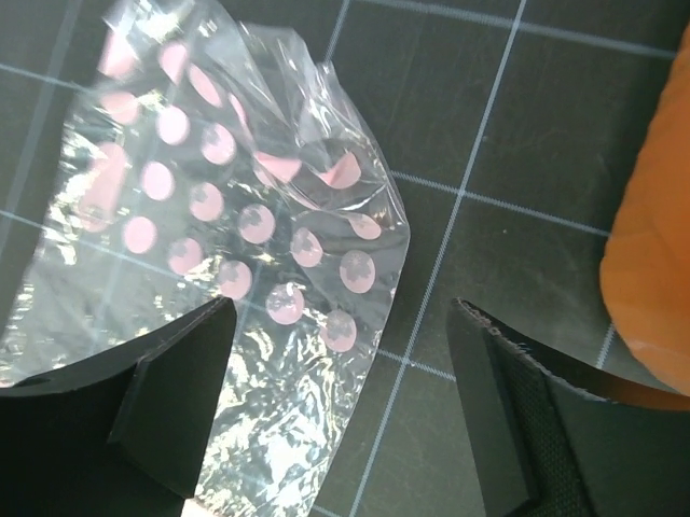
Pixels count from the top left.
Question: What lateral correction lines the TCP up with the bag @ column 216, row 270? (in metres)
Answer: About 0.086 metres left.

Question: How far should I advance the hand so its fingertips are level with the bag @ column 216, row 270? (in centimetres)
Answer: Roughly 9.4 centimetres ahead of the tips.

